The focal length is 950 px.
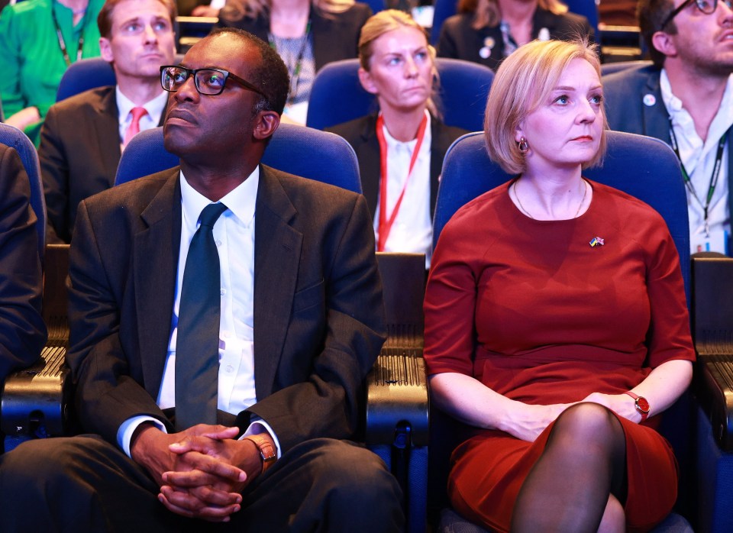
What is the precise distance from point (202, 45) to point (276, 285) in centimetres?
55

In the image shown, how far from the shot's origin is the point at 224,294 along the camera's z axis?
202 cm

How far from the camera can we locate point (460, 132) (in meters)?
3.18

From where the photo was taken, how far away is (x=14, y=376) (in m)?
1.91

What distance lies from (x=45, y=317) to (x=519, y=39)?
2.25 metres

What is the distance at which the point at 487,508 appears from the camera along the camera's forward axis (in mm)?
1855

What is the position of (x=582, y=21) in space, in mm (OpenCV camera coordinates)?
(840, -953, 3701)

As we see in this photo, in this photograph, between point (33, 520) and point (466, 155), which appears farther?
point (466, 155)

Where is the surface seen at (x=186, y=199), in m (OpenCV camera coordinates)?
(-0.39, -0.15, 2.07)

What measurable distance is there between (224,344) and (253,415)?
0.64ft

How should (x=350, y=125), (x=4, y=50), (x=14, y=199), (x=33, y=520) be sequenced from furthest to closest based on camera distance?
(x=4, y=50) → (x=350, y=125) → (x=14, y=199) → (x=33, y=520)

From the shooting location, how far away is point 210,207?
2.03 metres

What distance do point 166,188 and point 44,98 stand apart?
217 centimetres

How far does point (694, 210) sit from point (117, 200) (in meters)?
1.66

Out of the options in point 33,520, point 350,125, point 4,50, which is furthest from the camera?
point 4,50

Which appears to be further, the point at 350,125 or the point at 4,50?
the point at 4,50

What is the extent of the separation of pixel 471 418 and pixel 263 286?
52cm

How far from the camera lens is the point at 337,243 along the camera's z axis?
2.05 meters

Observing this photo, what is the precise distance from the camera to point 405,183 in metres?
3.14

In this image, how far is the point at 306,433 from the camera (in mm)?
1858

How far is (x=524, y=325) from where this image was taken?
2076 mm

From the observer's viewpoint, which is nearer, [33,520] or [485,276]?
[33,520]

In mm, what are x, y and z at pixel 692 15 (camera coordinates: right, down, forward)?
(1031, -794, 3008)
